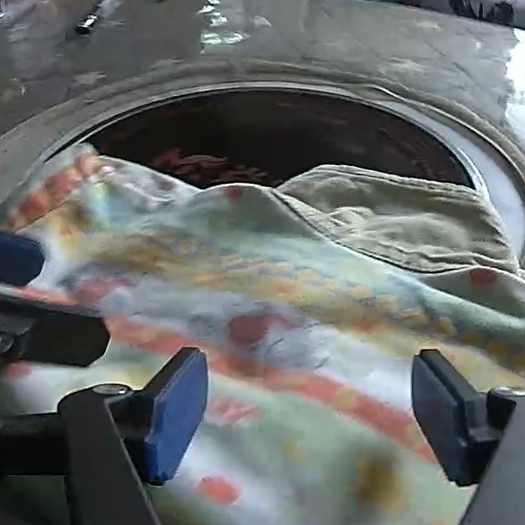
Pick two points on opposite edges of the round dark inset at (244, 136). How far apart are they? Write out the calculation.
True size ~ 20.9 cm
Edges: (87, 136), (436, 136)
Size in the image = 436 - 87 = 349 px
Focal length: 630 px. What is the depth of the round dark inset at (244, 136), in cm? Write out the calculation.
Distance = focal length * true size / size in the image = 630 * 20.9 / 349 = 37.7 cm
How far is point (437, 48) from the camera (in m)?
0.49
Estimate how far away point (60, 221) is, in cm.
25.6
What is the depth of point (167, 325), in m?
0.20
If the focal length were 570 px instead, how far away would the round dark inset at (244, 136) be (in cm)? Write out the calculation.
Distance = focal length * true size / size in the image = 570 * 20.9 / 349 = 34.1 cm
